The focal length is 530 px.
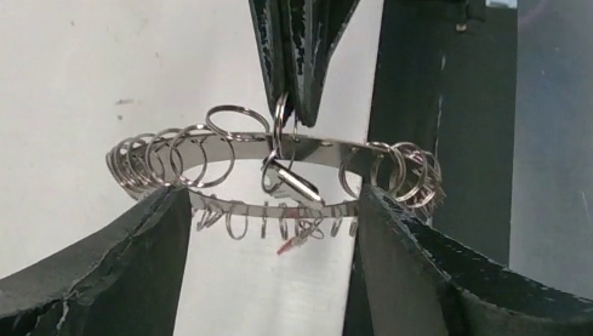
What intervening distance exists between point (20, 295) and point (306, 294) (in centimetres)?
37.1

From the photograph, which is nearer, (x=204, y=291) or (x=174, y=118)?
(x=204, y=291)

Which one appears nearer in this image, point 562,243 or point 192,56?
point 562,243

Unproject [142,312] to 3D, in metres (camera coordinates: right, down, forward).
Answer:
(-0.030, 0.027, 0.101)

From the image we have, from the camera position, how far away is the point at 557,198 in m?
0.454

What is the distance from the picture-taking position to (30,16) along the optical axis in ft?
1.641

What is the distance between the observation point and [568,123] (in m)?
0.473

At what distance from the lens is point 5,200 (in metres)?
0.450

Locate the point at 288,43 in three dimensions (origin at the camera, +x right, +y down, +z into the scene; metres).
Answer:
(-0.003, -0.035, 0.146)

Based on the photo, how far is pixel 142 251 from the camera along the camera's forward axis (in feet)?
0.331

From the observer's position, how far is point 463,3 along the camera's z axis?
50.0 cm

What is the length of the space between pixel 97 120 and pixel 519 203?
37.6 cm

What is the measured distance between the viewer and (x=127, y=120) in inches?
18.49

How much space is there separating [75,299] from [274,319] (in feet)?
1.205

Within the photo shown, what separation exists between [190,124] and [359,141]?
0.494 feet

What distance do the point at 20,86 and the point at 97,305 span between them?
47.5 cm

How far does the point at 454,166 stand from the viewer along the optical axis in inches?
18.10

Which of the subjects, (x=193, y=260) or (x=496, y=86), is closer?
(x=193, y=260)

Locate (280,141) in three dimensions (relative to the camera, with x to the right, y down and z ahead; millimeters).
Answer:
(-5, -9, 168)

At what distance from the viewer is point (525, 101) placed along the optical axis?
1.571 ft

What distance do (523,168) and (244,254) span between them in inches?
9.87
